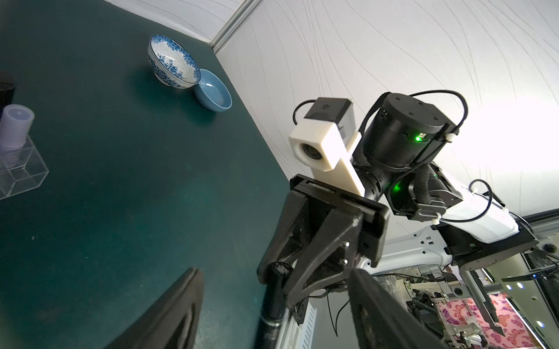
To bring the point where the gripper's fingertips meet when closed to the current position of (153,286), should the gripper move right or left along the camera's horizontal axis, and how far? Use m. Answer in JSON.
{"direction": "left", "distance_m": 0.166}

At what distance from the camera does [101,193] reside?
0.262 meters

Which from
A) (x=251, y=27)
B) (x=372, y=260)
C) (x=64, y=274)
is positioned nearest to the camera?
(x=372, y=260)

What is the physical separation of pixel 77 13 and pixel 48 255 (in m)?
0.390

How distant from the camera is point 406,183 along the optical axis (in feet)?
0.765

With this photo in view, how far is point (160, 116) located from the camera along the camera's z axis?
0.394 meters

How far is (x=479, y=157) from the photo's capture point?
0.549 metres

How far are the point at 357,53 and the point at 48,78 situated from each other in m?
0.688

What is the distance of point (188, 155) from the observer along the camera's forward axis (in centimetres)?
41.0

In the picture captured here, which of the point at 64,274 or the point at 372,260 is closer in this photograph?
the point at 372,260

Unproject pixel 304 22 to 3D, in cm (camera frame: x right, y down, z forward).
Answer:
(9.2, -44.7, 63.5)

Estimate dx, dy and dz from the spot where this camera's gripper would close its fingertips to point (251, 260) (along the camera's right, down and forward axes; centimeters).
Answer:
(-5.5, 13.5, 32.8)

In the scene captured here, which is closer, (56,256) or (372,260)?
(372,260)

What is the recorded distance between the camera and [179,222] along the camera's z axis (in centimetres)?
33.2

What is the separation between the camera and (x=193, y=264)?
0.320 m

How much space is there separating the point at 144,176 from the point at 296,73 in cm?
56.3

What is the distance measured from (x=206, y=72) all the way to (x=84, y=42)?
24.7cm

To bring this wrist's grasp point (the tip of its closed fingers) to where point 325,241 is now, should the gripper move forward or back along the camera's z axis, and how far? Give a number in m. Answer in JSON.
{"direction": "forward", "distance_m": 0.061}

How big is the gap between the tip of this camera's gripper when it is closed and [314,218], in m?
0.105

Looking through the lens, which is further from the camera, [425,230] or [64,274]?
[425,230]

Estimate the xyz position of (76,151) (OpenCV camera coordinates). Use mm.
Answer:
(-265, -21, 258)

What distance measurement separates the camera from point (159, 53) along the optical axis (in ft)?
1.414

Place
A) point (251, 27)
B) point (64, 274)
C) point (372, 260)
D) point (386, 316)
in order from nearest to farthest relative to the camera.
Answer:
point (386, 316) < point (372, 260) < point (64, 274) < point (251, 27)

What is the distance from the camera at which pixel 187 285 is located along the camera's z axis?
0.262ft

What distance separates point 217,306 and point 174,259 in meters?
0.104

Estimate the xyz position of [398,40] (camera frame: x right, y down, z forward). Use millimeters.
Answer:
(348, -343, 556)

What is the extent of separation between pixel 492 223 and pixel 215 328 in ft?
1.572
